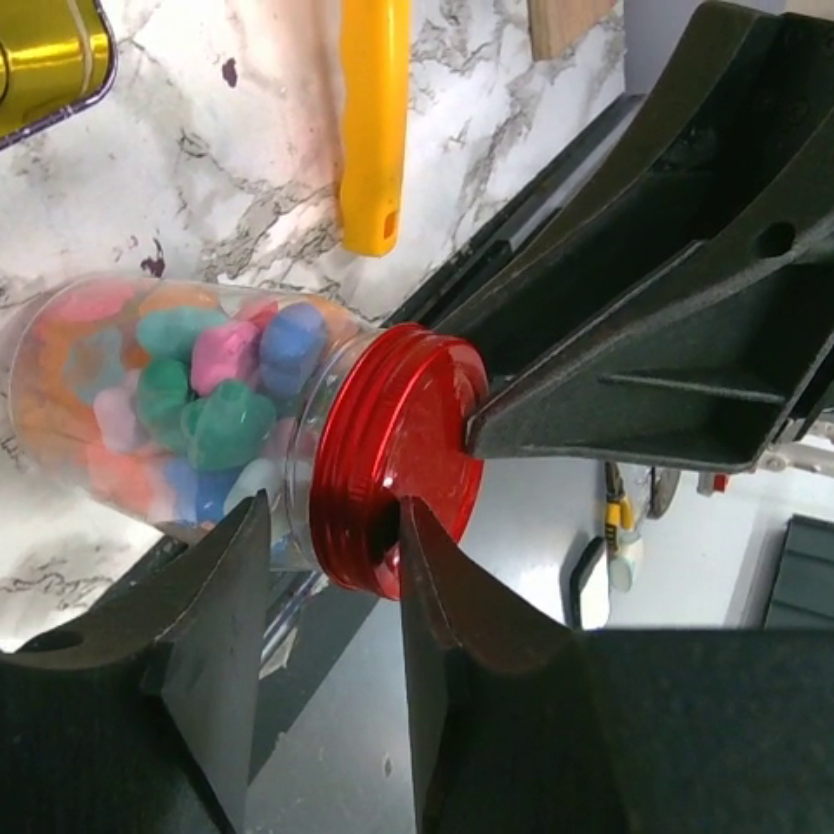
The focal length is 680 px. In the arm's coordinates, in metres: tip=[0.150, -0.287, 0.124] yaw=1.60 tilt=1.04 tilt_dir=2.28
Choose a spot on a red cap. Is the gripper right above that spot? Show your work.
Red cap: pixel (393, 435)
Going straight down, the gripper lands at: (42, 419)
Gap right in the image ≈ 0.003 m
Gap up in the image ≈ 0.020 m (measured in the arm's xy plane; from this camera angle, the point appears below the landing spot)
Image right, in the arm's axes = (cos(yaw), sin(yaw)) = (cos(1.60), sin(1.60)) = (-0.029, 1.000)
Image up, in the arm's axes = (-sin(yaw), cos(yaw)) = (-1.000, -0.029)
Move = gap right · image right + gap up · image up = 0.003 · (-0.029, 1.000) + 0.020 · (-1.000, -0.029) = (-0.020, 0.002) m
Target = tip + move = (0.150, -0.287) + (-0.020, 0.002) = (0.130, -0.285) m
Distance to move = √((-0.020)² + 0.002²) = 0.02010 m
Lined up (within 0.02 m)? 0.02010 ≥ 0.02, so no
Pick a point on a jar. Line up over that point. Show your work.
Jar: pixel (172, 398)
Going straight down, the gripper lands at: (42, 419)
Gap right in the image ≈ -0.007 m (measured in the arm's xy plane; from this camera angle, the point appears right of the landing spot)
Gap up in the image ≈ 0.020 m
Image right, in the arm's axes = (cos(yaw), sin(yaw)) = (cos(1.60), sin(1.60)) = (-0.029, 1.000)
Image up, in the arm's axes = (-sin(yaw), cos(yaw)) = (-1.000, -0.029)
Move = gap right · image right + gap up · image up = -0.007 · (-0.029, 1.000) + 0.020 · (-1.000, -0.029) = (-0.020, -0.008) m
Target = tip + move = (0.150, -0.287) + (-0.020, -0.008) = (0.130, -0.295) m
Distance to move = √((-0.020)² + (-0.008)²) = 0.022 m
Lined up already (within 0.02 m)? 0.022 ≥ 0.02, so no
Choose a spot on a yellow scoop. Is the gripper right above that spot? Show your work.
Yellow scoop: pixel (374, 25)
Going straight down, the gripper lands at: (42, 419)
Gap right in the image ≈ 0.131 m
Gap up in the image ≈ 0.132 m
Image right, in the arm's axes = (cos(yaw), sin(yaw)) = (cos(1.60), sin(1.60)) = (-0.029, 1.000)
Image up, in the arm's axes = (-sin(yaw), cos(yaw)) = (-1.000, -0.029)
Move = gap right · image right + gap up · image up = 0.131 · (-0.029, 1.000) + 0.132 · (-1.000, -0.029) = (-0.136, 0.127) m
Target = tip + move = (0.150, -0.287) + (-0.136, 0.127) = (0.014, -0.160) m
Distance to move = √((-0.136)² + 0.127²) = 0.186 m
Lined up (within 0.02 m)? 0.186 ≥ 0.02, so no
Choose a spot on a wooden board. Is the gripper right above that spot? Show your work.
Wooden board: pixel (548, 26)
Going straight down, the gripper lands at: (42, 419)
Gap right in the image ≈ 0.354 m
Gap up in the image ≈ 0.179 m
Image right, in the arm's axes = (cos(yaw), sin(yaw)) = (cos(1.60), sin(1.60)) = (-0.029, 1.000)
Image up, in the arm's axes = (-sin(yaw), cos(yaw)) = (-1.000, -0.029)
Move = gap right · image right + gap up · image up = 0.354 · (-0.029, 1.000) + 0.179 · (-1.000, -0.029) = (-0.189, 0.349) m
Target = tip + move = (0.150, -0.287) + (-0.189, 0.349) = (-0.039, 0.062) m
Distance to move = √((-0.189)² + 0.349²) = 0.397 m
Lined up (within 0.02 m)? 0.397 ≥ 0.02, so no
